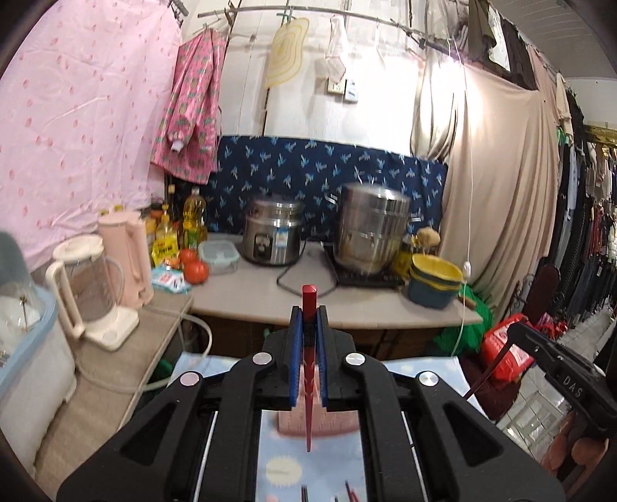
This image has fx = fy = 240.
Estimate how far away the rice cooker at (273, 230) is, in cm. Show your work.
Actual size ≈ 22.2 cm
Edges: (245, 226), (300, 235)
Size in the image = √((300 − 245)² + (235 − 226)²) = 56 px
Distance = focal length × actual size ÷ size in the image = 240 × 22.2 ÷ 56 = 95.1 cm
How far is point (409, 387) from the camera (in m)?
0.06
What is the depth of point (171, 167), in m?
0.86
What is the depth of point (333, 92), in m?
1.01
